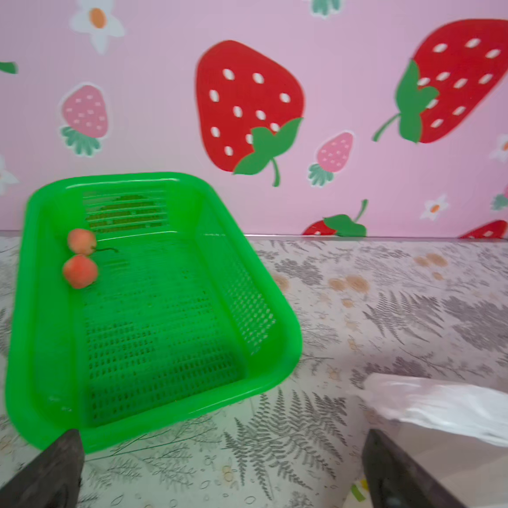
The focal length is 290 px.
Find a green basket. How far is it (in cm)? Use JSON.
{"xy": [135, 352], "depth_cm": 36.7}
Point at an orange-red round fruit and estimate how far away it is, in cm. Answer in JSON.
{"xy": [80, 271], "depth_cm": 40.3}
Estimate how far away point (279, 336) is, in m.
0.313
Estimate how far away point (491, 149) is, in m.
0.560
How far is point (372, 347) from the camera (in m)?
0.421
